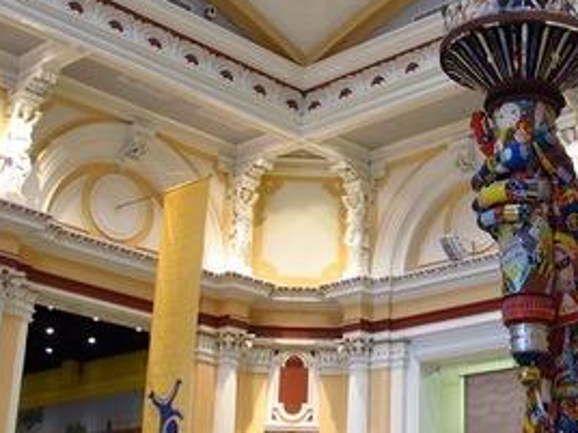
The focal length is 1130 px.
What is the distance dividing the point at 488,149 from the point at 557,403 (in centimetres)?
259

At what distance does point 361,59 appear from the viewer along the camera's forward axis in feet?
63.8

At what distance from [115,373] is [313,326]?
6.21 metres

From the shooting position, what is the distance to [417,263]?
65.2 ft

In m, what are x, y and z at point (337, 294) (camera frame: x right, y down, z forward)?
(0.86, 1.35, 19.82)

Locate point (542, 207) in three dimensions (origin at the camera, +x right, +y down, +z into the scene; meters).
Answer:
(2.46, -0.08, 10.79)

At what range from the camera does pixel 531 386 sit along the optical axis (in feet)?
34.9

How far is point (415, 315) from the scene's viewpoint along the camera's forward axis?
19241 mm

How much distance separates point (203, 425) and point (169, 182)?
4133 mm

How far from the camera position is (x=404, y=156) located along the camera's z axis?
20.3m

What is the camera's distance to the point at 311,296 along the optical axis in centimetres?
2004

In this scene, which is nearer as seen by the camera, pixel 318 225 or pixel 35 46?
pixel 35 46

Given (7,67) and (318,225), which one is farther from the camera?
(318,225)

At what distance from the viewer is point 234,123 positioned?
780 inches

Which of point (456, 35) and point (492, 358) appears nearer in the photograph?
point (456, 35)

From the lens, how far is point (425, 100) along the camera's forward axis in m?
18.3

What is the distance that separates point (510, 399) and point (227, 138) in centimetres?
680

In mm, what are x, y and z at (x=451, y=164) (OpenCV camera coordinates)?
(2840, -900, 19479)

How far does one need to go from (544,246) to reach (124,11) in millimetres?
9393

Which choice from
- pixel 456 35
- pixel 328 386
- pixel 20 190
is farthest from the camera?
pixel 328 386

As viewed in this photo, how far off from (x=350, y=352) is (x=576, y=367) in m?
9.19

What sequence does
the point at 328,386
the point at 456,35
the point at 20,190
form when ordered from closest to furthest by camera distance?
1. the point at 456,35
2. the point at 20,190
3. the point at 328,386

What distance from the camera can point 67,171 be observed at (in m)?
18.4
